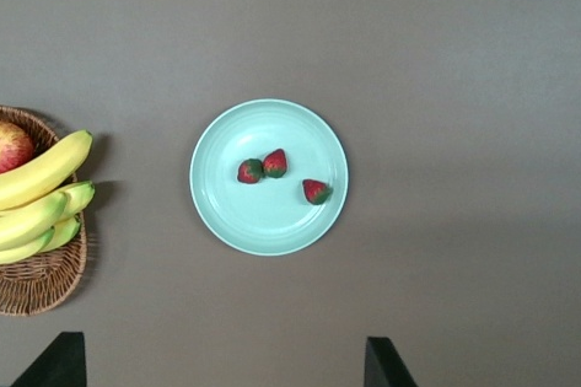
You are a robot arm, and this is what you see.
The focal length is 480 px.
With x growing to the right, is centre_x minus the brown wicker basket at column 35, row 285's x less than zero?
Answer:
no
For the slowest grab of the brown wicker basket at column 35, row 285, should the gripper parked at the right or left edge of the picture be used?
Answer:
right
